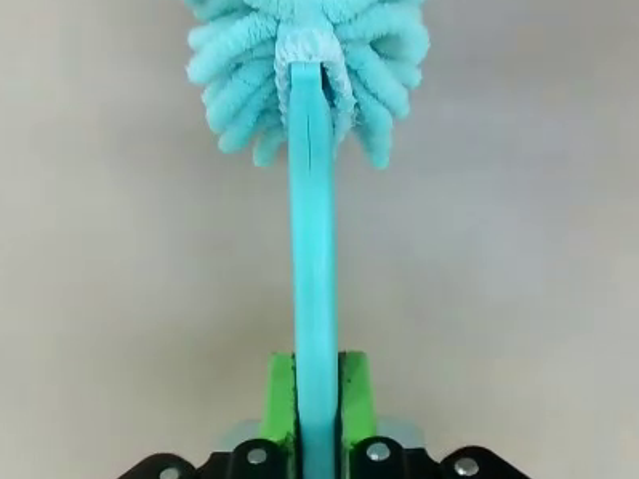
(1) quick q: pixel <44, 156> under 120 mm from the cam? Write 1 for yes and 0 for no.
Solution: 0
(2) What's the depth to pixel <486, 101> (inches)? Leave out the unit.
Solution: 9.8
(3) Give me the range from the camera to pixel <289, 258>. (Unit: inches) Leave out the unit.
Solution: 9.9
